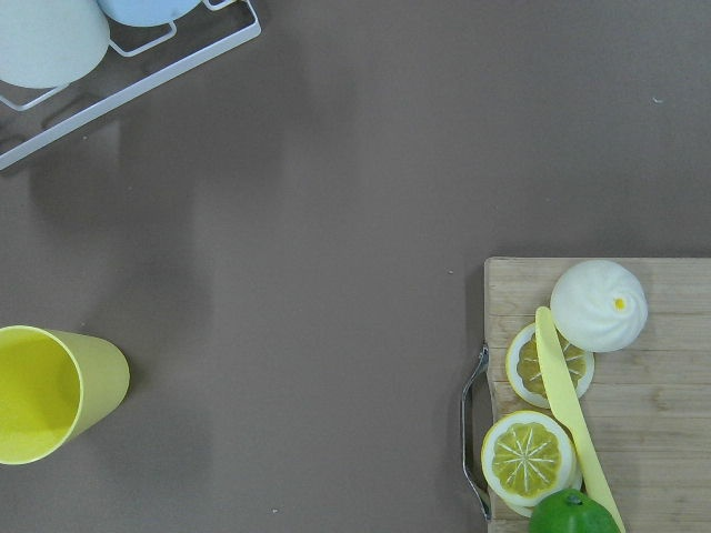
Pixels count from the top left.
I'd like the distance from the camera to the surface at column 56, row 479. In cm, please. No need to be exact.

Close to 36 centimetres.

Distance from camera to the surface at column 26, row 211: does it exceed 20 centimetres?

Yep

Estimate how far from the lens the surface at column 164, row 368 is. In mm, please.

Somewhere near 367 millimetres.

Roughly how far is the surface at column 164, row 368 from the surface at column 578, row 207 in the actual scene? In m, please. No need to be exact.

That's roughly 0.32 metres.

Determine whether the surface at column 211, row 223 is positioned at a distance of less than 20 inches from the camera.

Yep

